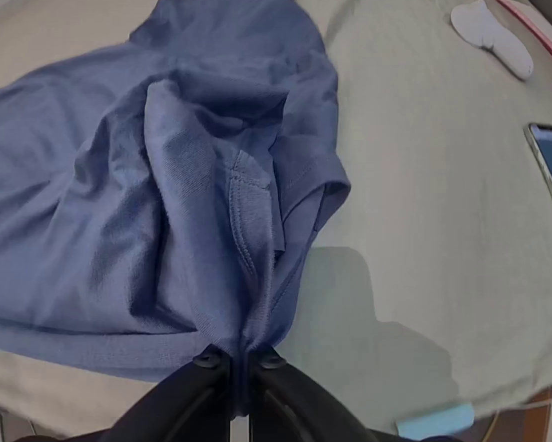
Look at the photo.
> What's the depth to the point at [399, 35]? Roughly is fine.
25 cm
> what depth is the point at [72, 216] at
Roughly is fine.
15 cm
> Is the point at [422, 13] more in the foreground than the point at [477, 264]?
no
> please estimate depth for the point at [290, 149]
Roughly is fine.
18 cm
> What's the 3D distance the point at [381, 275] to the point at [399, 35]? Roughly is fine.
26 cm
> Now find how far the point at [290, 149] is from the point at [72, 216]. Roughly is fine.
15 cm
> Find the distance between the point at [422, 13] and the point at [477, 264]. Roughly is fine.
32 cm
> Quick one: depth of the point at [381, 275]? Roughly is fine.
16 cm
